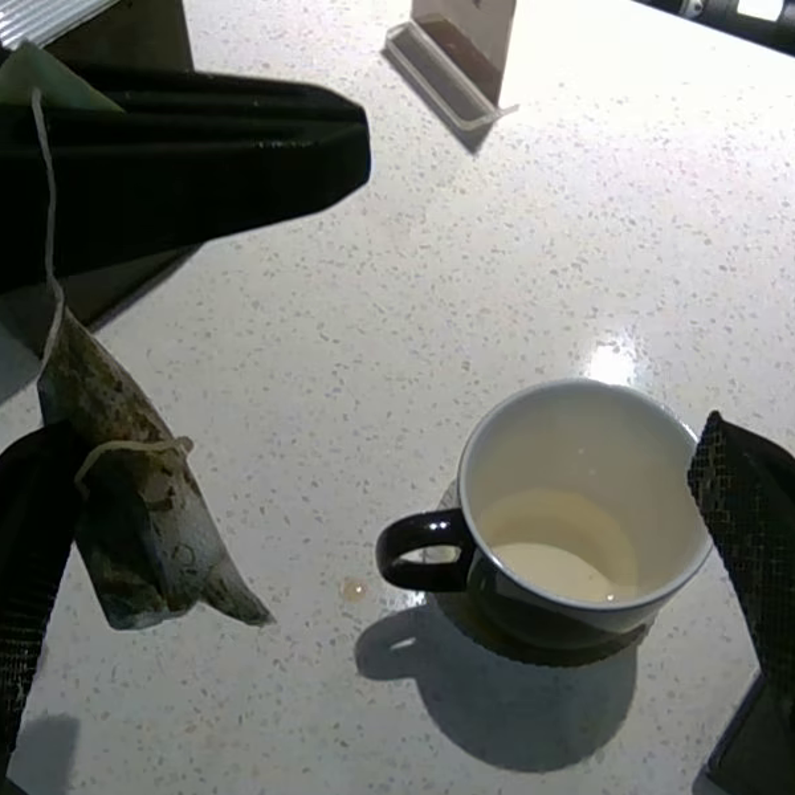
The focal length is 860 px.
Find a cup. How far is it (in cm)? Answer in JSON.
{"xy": [573, 531], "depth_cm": 37.1}
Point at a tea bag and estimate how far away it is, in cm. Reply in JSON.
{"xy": [126, 485], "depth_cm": 12.1}
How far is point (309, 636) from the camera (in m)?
0.382
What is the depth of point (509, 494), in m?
0.362
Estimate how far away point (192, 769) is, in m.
0.356
